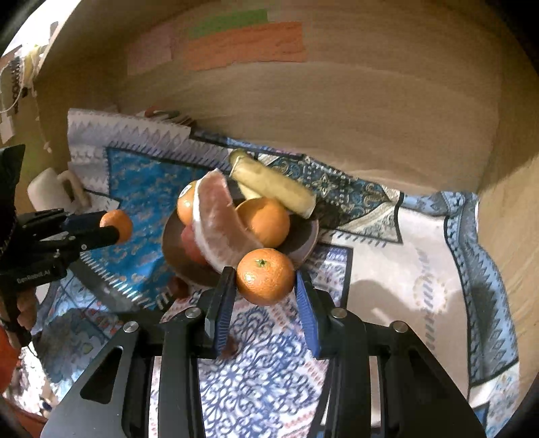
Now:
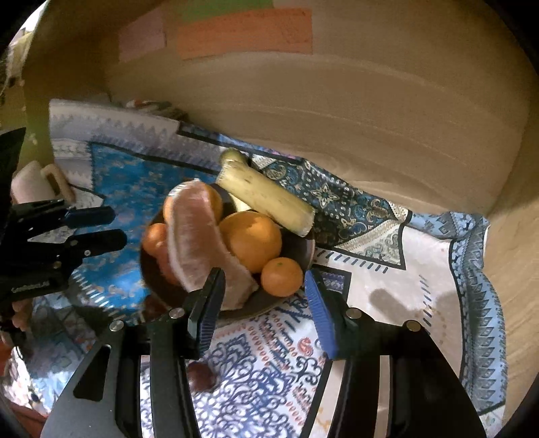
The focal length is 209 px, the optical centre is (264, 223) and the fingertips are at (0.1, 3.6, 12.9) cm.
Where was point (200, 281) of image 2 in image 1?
[223, 253]
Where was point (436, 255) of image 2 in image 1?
[431, 232]
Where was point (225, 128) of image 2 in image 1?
[232, 132]
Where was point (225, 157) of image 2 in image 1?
[234, 156]
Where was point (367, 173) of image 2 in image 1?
[361, 162]
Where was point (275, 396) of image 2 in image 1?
[293, 358]
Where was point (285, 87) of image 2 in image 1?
[283, 92]
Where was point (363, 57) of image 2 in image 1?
[351, 61]
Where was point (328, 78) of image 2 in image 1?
[320, 82]
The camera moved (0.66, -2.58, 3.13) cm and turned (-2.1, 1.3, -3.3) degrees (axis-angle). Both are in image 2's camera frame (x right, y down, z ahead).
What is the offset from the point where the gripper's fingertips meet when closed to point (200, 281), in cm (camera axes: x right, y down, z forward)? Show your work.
Same point in image 1: (223, 253)
Lens distortion: too large to triangulate
Depth ~ 14.4 cm
Right of the camera ~ -4.7 cm
Down from the camera ~ 4.3 cm
Offset = (right, down, depth) - fingertips = (-4.7, 4.3, 14.4) - (0.1, 3.6, 12.9) = (-4.8, 0.7, 1.5) cm
If I closed now, would that point be between the fingertips? maybe
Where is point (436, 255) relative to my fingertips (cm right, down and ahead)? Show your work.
Same point in image 1: (431, 232)
Lens distortion: too large to triangulate
Depth ~ 21.6 cm
Right of the camera ~ 24.1 cm
Down from the camera ~ 4.6 cm
Offset = (right, down, depth) - fingertips = (24.1, 4.6, 21.6) - (0.1, 3.6, 12.9) = (24.0, 1.0, 8.7) cm
If I closed now, would that point be between the fingertips? no
